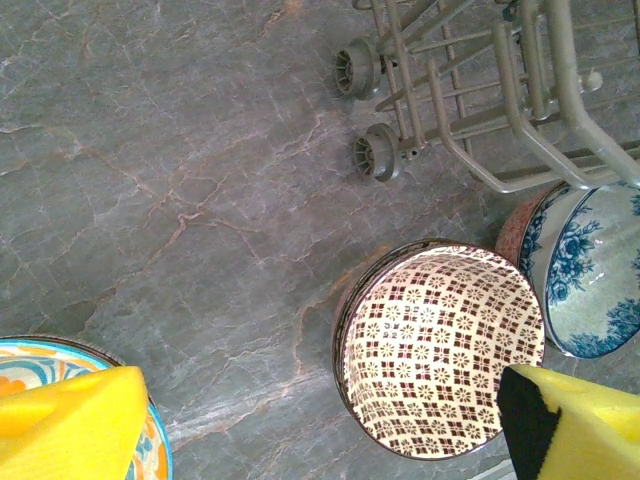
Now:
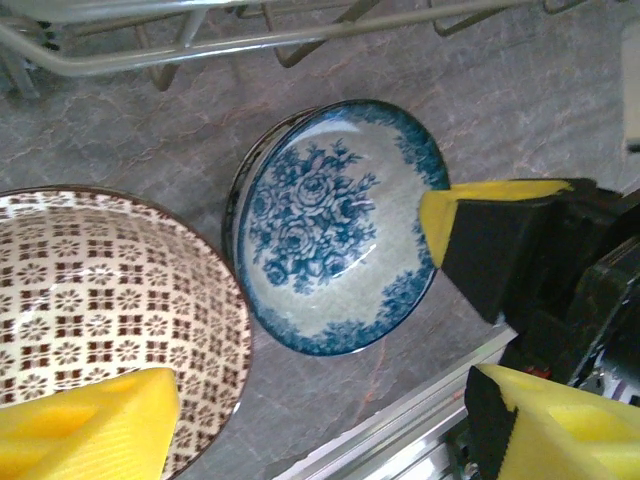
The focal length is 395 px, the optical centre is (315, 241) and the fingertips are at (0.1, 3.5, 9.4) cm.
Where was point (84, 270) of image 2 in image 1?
[440, 297]
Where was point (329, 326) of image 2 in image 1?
[572, 336]
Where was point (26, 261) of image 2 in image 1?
[413, 285]
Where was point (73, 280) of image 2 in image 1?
[432, 302]
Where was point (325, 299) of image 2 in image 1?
[558, 316]
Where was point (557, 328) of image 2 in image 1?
out of view
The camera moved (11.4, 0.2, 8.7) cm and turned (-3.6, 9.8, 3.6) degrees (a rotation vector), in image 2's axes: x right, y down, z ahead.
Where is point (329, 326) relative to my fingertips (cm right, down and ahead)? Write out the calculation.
Same point in image 1: (572, 336)
Lens distortion: small
Without the rotation = (572, 336) rotated by (3.6, -9.8, -3.6) degrees = (487, 290)
Parallax in x = 487 − 329 = 158 px
Pixels from centre = 487 − 315 = 172 px
Depth = (focal length × move right − pixels from centre × move ahead) / parallax = (395 × 11.4 − 172 × 8.7) / 158 = (4503 − 1496.4) / 158 = 3006.6 / 158 = 19.0 cm
Right of the camera = (x − centre x) × depth / focal length = (329 − 315) × 19.0 / 395 = 0.7 cm
Down from the camera = (y − centre y) × depth / focal length = (326 − 241) × 19.0 / 395 = 4.1 cm
Offset = (right, down, depth) − fingertips = (0.7, 4.1, 19.0) − (0.1, 3.5, 9.4) = (0.6, 0.6, 9.6) cm
If I closed now, would that point be between the fingertips? no
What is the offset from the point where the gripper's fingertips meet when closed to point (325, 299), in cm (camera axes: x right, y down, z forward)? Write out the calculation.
Same point in image 1: (558, 316)
Lens distortion: small
Without the rotation = (558, 316) rotated by (3.6, -9.8, -3.6) degrees = (474, 273)
Parallax in x = 474 − 325 = 149 px
Pixels from centre = 474 − 315 = 159 px
Depth = (focal length × move right − pixels from centre × move ahead) / parallax = (395 × 11.4 − 159 × 8.7) / 149 = (4503 − 1383.3) / 149 = 3119.7 / 149 = 20.9 cm
Right of the camera = (x − centre x) × depth / focal length = (325 − 315) × 20.9 / 395 = 0.5 cm
Down from the camera = (y − centre y) × depth / focal length = (299 − 241) × 20.9 / 395 = 3.1 cm
Offset = (right, down, depth) − fingertips = (0.5, 3.1, 20.9) − (0.1, 3.5, 9.4) = (0.4, -0.4, 11.5) cm
If I closed now, would that point be between the fingertips? no
